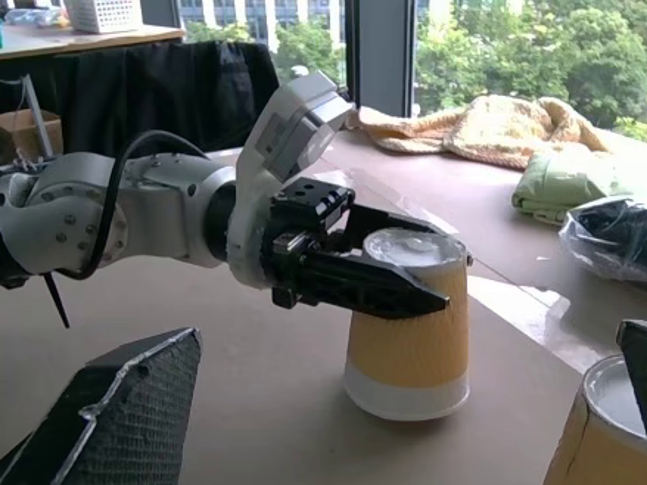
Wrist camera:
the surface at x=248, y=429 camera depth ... 316 millimetres
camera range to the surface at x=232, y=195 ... 319 millimetres
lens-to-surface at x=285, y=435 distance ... 311 millimetres
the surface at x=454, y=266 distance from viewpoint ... 291 millimetres
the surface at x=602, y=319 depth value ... 394 millimetres
